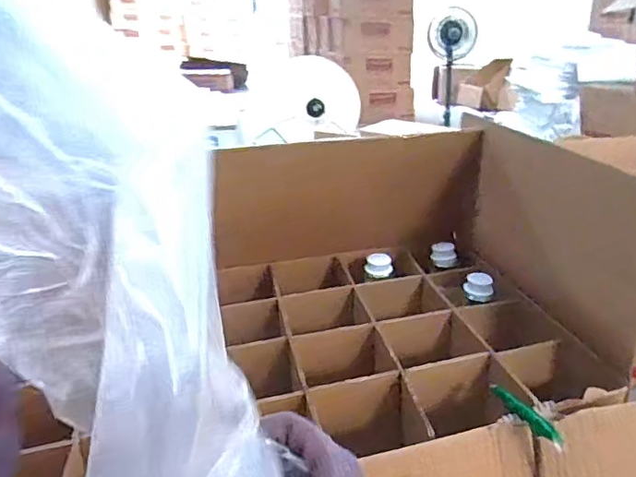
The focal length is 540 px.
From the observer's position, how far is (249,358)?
672mm

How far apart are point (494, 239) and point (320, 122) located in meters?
1.91

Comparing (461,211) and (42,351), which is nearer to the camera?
(42,351)

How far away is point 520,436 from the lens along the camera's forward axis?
1.667 ft

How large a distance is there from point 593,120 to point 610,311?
93.21 inches

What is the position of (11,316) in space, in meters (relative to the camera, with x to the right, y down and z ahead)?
(-0.150, 0.040, 0.291)

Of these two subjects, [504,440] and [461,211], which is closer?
[504,440]

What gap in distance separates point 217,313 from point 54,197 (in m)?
0.12

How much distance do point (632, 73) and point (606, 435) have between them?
7.222ft

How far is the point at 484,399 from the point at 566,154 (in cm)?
31.4

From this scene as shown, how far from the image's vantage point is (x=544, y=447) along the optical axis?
1.631 feet

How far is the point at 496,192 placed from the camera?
0.78 metres

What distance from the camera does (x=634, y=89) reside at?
7.297 ft

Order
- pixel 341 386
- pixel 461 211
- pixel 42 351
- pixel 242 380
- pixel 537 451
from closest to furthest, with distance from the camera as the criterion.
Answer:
pixel 242 380 < pixel 42 351 < pixel 537 451 < pixel 341 386 < pixel 461 211

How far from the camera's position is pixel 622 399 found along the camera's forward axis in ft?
1.76

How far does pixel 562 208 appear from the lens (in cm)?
62.5

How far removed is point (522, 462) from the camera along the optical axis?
50.9 centimetres

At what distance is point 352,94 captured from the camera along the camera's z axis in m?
2.56

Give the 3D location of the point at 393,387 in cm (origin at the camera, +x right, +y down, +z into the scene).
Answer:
(9.0, 17.2, 61.6)

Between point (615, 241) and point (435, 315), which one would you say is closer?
point (615, 241)

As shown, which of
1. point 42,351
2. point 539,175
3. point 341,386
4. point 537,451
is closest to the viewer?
point 42,351

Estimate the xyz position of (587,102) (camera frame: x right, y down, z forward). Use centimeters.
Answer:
(132.2, -66.3, 253.6)

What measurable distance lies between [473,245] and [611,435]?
41.7 cm
